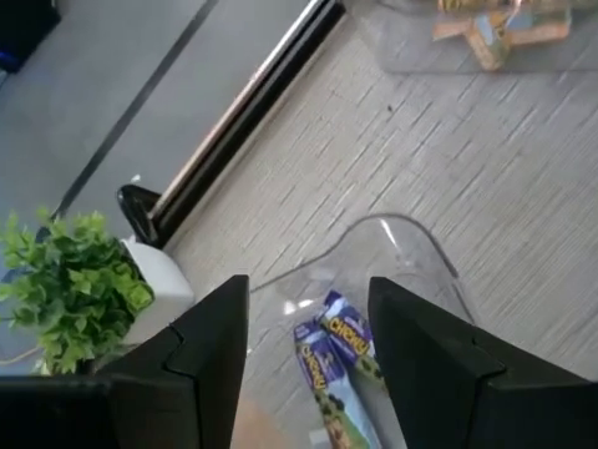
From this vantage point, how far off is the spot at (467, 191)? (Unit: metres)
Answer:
0.313 m from the camera.
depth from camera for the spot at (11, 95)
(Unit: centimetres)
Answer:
Around 230.8 cm.
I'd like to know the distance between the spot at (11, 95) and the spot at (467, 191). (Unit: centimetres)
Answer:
Around 282.0 cm.
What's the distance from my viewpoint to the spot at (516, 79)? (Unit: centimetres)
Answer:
Maybe 31.9 cm.
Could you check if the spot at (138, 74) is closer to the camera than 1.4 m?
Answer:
No
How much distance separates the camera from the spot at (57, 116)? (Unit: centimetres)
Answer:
I'd say 207.3 cm.
